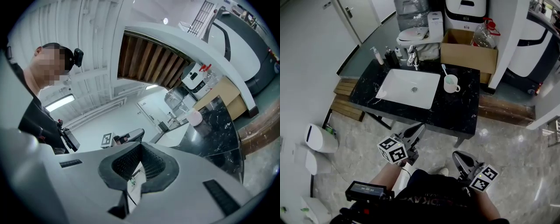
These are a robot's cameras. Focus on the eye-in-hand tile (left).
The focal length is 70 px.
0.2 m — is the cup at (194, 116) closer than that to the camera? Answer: No
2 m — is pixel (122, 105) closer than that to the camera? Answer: No
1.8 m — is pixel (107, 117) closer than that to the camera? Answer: No
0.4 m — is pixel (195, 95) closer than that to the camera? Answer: No
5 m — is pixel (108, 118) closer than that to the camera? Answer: Yes
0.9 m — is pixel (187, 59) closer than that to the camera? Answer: No
